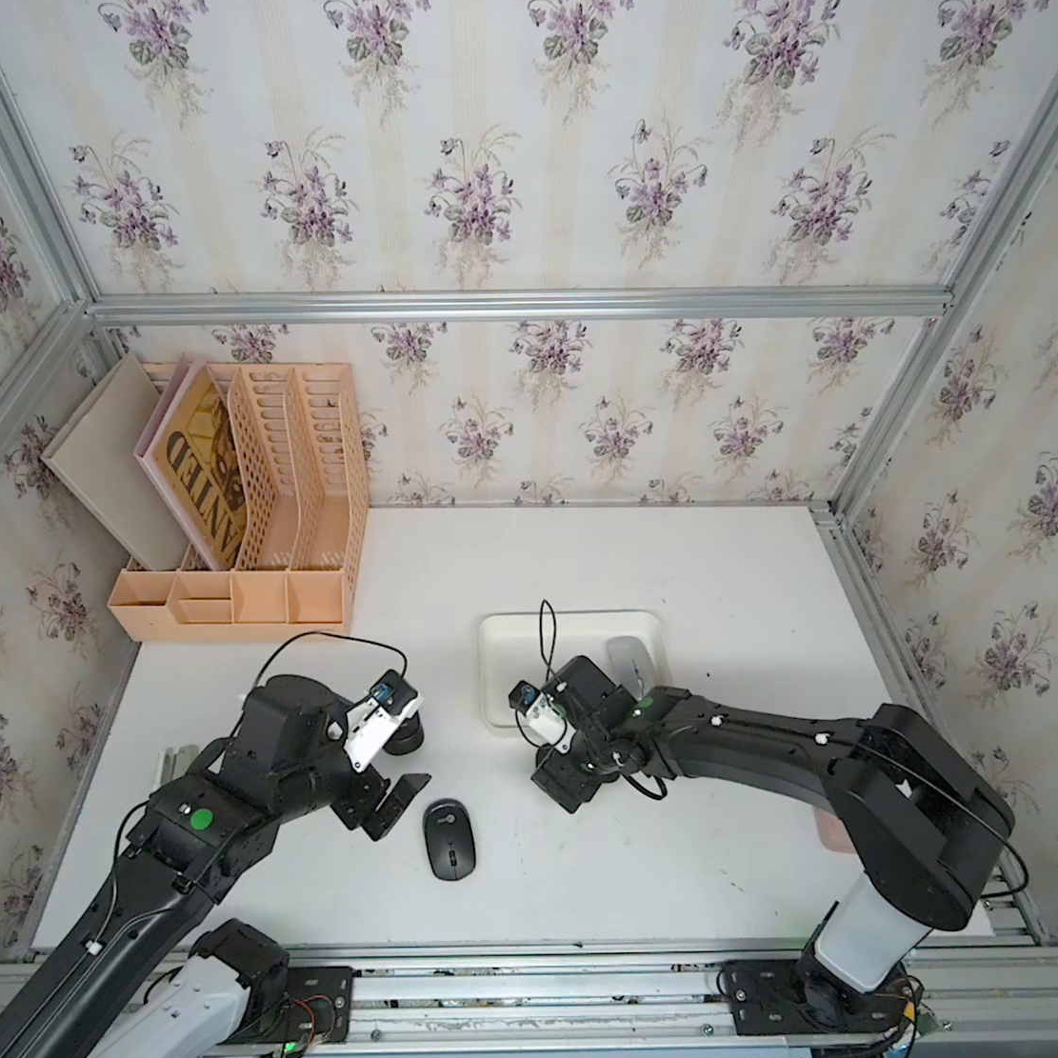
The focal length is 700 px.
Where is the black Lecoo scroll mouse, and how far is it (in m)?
(449, 826), 0.852 m
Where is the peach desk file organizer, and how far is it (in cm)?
(232, 499), 106.6 cm
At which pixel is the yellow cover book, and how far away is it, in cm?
(194, 455), 96.6 cm
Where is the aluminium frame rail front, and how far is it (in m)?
(1010, 993), 0.762 m
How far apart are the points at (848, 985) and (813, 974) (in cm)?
3.8
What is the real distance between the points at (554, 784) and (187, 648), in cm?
59.2
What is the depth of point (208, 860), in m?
0.480
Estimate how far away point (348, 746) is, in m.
0.656
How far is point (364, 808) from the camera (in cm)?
64.2
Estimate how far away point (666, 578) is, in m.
1.131
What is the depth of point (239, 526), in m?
1.075
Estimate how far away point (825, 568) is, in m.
1.160
